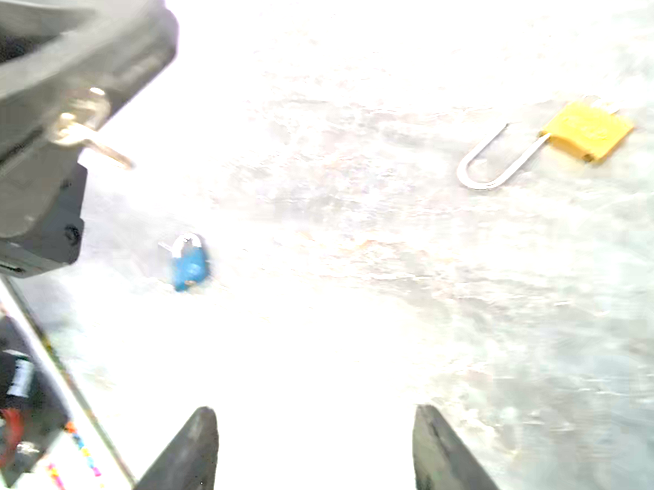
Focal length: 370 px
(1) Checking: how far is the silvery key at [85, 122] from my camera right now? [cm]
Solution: roughly 9.7 cm
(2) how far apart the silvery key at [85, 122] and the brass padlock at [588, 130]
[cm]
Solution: roughly 38.7 cm
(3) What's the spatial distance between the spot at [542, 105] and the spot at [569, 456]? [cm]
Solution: roughly 29.7 cm
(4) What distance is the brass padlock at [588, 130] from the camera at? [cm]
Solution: roughly 33.5 cm
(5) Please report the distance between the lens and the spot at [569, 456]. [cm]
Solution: roughly 25.5 cm
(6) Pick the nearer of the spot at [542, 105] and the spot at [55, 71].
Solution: the spot at [55, 71]
